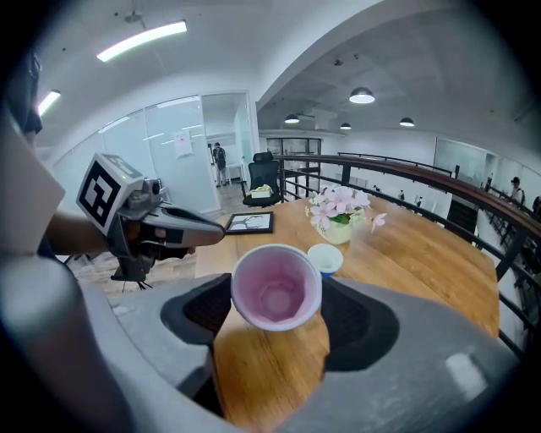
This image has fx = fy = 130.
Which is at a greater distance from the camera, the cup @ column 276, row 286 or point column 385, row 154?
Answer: Point column 385, row 154
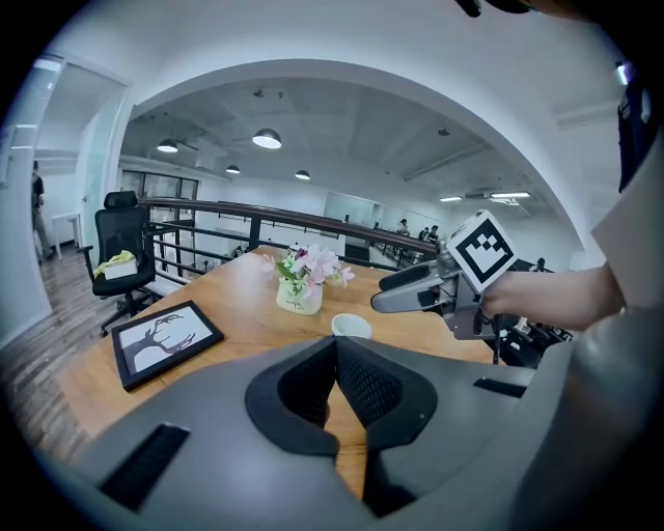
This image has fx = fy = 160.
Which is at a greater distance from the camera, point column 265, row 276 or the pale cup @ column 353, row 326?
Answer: Point column 265, row 276
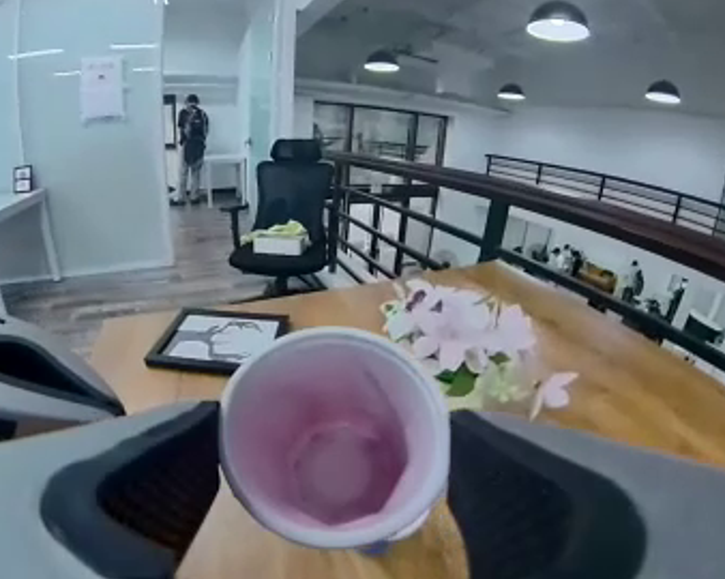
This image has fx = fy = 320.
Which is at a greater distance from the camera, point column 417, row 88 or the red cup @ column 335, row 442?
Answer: Point column 417, row 88
